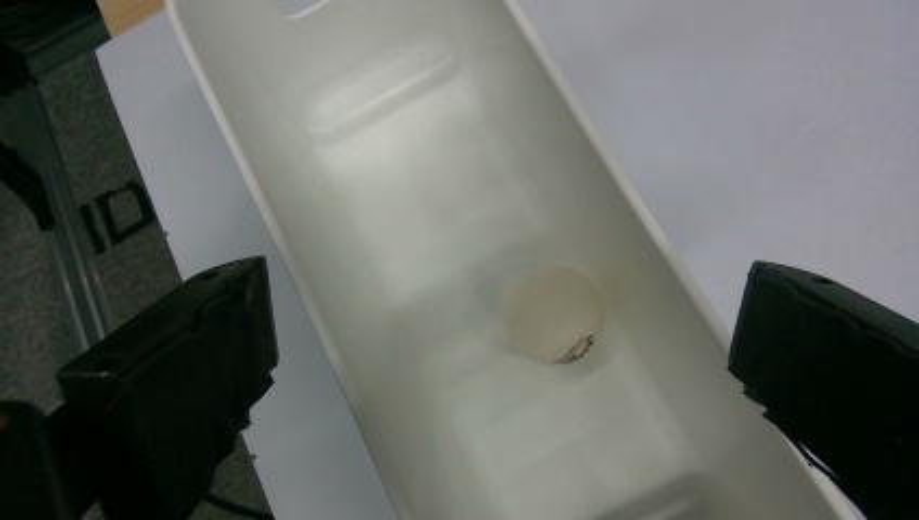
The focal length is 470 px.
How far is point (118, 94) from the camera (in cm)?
26.5
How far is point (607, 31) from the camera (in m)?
0.230
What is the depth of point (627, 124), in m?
0.222
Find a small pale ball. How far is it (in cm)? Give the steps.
Position in the image: (553, 315)
Opposite edges: (506, 315), (603, 315)
Span in the image = 603 − 506 = 97 px
True span ≈ 4.3 cm
Depth = focal length × true span ÷ span in the image = 470 × 4.3 ÷ 97 = 20.8 cm
